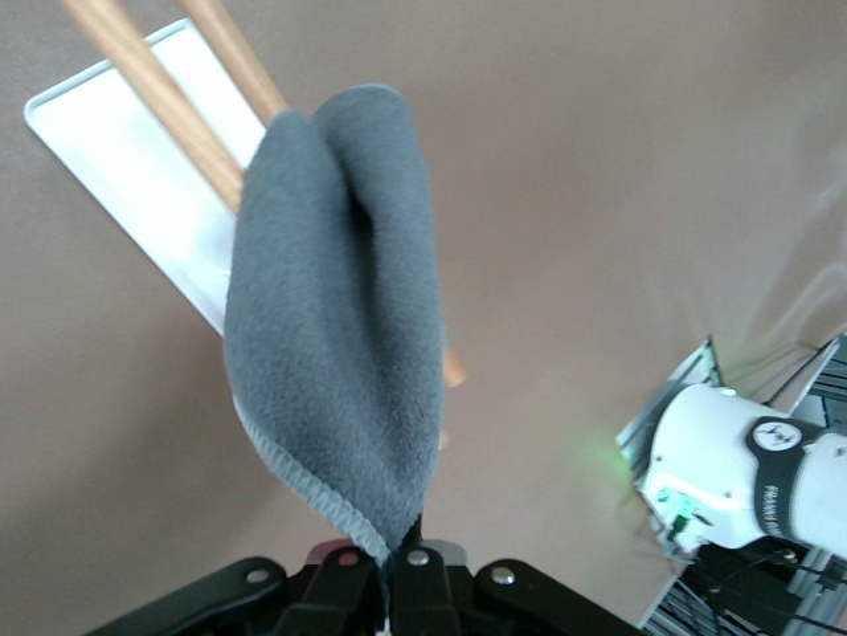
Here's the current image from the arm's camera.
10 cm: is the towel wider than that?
No
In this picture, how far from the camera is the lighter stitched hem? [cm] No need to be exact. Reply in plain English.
The camera sees the lighter stitched hem at a depth of 12 cm.
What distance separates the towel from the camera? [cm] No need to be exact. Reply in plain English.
From where the picture was taken, the towel is about 14 cm away.
